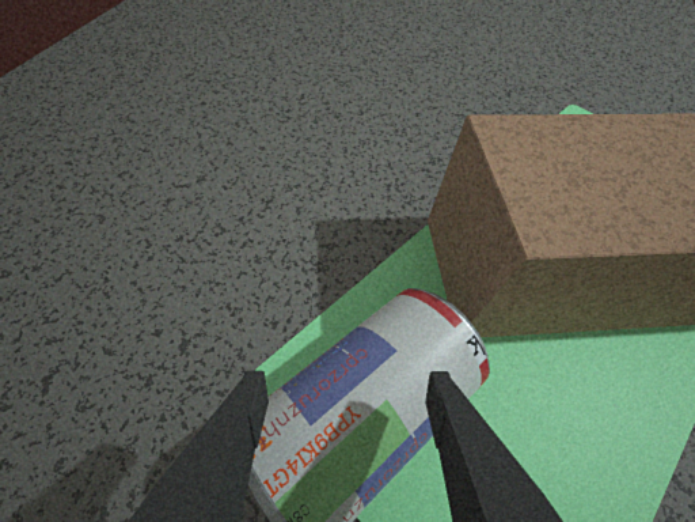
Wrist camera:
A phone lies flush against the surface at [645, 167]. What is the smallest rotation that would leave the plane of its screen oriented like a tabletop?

~0°

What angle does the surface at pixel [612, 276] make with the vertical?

~0°

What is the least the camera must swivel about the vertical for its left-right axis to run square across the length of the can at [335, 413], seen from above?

~46°

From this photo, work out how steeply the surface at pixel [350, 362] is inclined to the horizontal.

~28°

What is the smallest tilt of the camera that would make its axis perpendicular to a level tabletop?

~33°

